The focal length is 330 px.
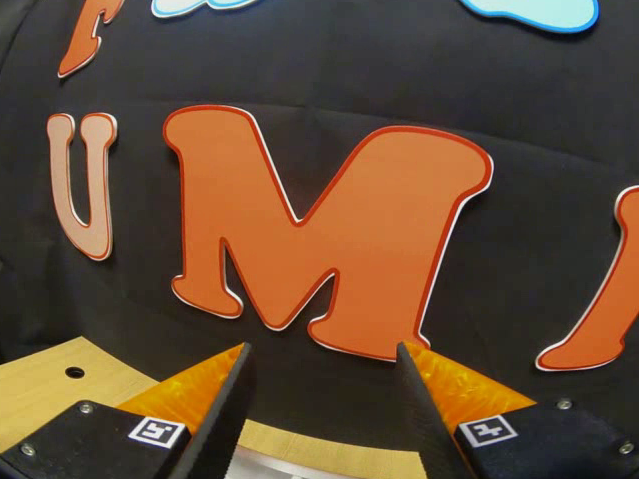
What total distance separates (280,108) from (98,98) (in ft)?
1.145

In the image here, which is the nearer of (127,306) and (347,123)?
(347,123)

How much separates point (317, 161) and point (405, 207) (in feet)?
0.327

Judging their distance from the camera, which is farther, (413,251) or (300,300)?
(300,300)

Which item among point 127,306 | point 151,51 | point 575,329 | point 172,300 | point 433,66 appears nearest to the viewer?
point 433,66

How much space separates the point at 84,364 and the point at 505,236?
3.124ft

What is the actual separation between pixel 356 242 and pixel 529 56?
0.938 ft

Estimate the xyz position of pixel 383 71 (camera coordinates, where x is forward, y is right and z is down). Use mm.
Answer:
(266, 62, -182)

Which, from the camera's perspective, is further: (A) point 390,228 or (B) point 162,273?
(B) point 162,273

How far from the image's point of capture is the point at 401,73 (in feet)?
0.858

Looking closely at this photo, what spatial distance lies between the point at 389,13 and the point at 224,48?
0.195 m

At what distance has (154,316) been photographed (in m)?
0.491

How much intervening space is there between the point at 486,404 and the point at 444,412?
0.016m

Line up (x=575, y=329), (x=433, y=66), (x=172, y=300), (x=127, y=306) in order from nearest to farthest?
1. (x=433, y=66)
2. (x=575, y=329)
3. (x=172, y=300)
4. (x=127, y=306)

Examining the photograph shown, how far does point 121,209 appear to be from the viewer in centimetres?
42.7

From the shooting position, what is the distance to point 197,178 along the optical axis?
1.155 feet

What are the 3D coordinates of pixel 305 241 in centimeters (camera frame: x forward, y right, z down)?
(33.6, -1.5, 0.3)

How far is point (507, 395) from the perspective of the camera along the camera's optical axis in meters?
0.087

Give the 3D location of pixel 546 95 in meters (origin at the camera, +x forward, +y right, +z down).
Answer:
(0.224, 0.223, -0.153)

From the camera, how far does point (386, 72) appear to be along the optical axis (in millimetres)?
265

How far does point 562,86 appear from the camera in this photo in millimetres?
214

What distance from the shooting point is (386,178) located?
291mm

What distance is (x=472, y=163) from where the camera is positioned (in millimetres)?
265
